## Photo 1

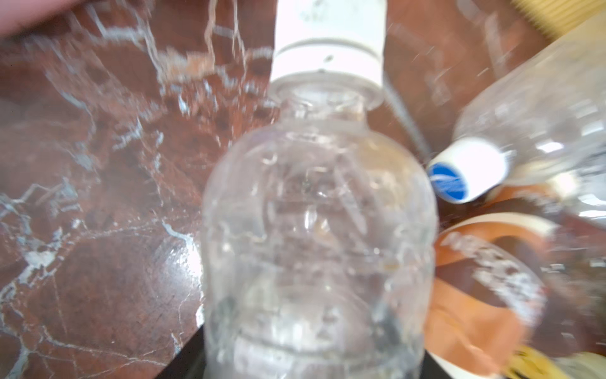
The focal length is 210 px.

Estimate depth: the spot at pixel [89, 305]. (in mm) 127
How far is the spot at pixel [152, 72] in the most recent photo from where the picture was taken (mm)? 130
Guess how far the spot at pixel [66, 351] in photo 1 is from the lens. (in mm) 125
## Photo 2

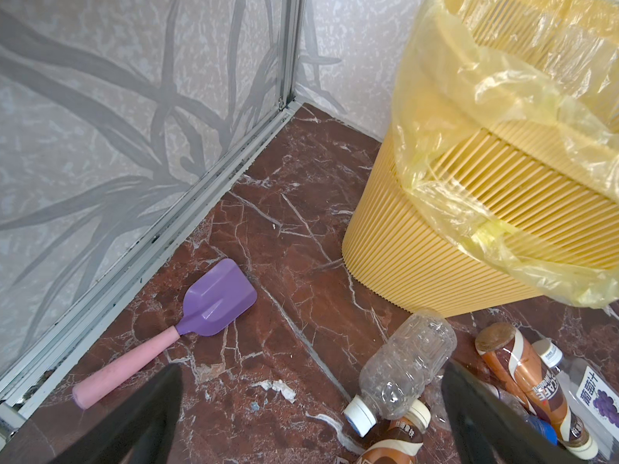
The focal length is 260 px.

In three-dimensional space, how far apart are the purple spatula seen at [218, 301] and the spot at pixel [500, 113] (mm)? 325
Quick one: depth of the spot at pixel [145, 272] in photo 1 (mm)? 131
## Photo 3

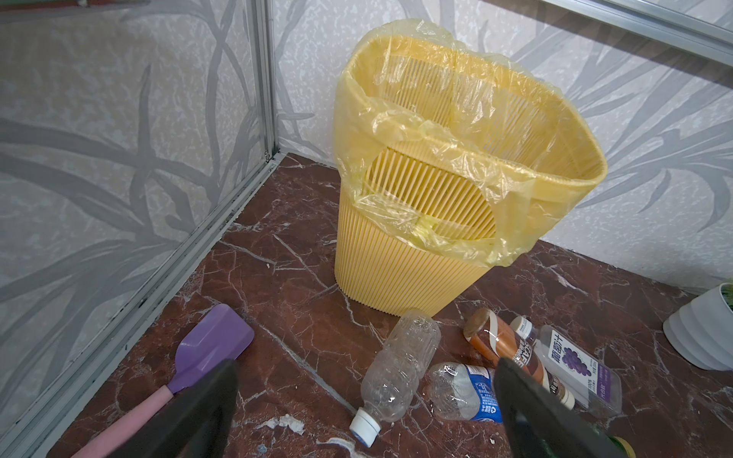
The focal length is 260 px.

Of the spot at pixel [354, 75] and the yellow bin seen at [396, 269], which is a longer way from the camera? yellow bin seen at [396, 269]
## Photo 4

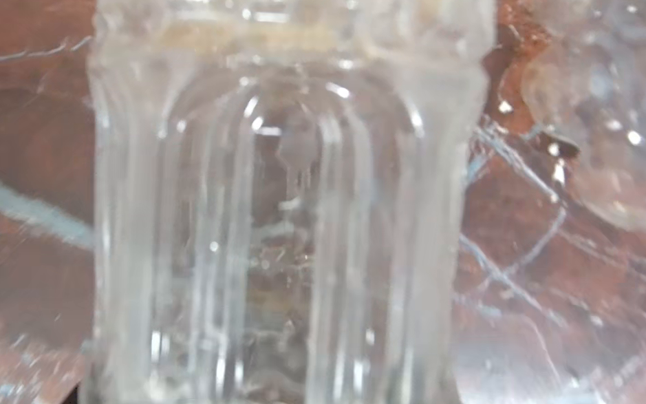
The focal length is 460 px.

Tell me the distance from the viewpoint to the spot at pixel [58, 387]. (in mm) 133
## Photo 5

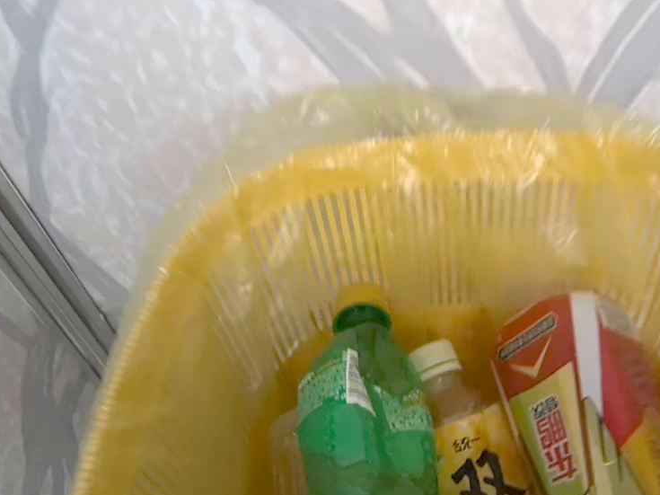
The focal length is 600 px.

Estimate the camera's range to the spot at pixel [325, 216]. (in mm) 297
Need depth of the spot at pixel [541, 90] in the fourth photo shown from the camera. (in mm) 119
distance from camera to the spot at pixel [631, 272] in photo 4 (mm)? 132
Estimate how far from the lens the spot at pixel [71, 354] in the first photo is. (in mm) 125
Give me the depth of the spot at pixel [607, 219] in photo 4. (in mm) 130
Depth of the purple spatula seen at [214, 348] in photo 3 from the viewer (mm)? 327
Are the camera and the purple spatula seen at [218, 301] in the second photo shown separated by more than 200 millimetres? Yes.
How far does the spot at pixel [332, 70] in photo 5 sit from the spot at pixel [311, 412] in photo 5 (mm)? 214
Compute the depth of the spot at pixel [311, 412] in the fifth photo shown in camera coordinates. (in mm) 264
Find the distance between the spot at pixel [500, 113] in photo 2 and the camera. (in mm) 135
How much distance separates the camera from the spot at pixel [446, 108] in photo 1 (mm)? 159
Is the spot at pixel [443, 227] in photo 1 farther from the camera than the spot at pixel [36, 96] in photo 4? Yes.
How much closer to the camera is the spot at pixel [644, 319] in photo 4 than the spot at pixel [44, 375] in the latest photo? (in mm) 428
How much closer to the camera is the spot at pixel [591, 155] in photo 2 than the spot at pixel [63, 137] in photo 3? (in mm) 142
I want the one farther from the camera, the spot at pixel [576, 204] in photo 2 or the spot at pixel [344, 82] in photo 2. spot at pixel [344, 82] in photo 2
